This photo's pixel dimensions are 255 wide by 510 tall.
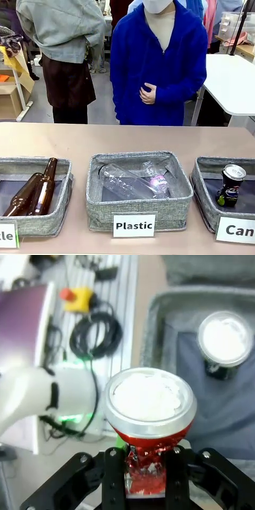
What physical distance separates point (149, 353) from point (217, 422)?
0.508ft

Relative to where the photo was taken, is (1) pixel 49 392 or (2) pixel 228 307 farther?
(1) pixel 49 392

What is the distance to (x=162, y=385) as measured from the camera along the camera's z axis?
105 millimetres

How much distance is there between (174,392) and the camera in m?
0.101

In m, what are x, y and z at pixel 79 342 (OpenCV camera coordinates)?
(-0.143, -0.119, 0.558)

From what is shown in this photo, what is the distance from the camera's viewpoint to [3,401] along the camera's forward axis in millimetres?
306

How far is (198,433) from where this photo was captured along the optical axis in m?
0.294

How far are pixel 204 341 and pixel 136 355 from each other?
0.187 metres

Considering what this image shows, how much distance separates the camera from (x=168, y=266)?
10.32 inches

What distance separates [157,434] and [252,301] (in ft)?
0.785

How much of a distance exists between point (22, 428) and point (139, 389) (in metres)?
0.628

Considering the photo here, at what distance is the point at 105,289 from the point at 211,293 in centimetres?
41.5

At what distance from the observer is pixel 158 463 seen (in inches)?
4.18

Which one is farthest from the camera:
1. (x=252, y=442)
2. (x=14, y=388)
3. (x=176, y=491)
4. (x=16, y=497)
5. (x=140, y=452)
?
(x=16, y=497)

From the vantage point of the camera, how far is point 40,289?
0.598 meters

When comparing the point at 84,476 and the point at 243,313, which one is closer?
the point at 84,476

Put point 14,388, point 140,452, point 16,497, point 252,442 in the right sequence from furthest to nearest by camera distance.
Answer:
point 16,497 → point 14,388 → point 252,442 → point 140,452

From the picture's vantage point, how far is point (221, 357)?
17.0 centimetres

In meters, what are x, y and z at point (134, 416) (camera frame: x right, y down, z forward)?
(0.003, 0.017, 0.093)

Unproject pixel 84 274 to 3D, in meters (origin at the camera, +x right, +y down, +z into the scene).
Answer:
(-0.156, -0.375, 0.597)

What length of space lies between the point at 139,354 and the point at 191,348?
9.8 cm

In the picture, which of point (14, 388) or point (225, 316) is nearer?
point (225, 316)

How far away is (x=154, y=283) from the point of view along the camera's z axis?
1.127 feet
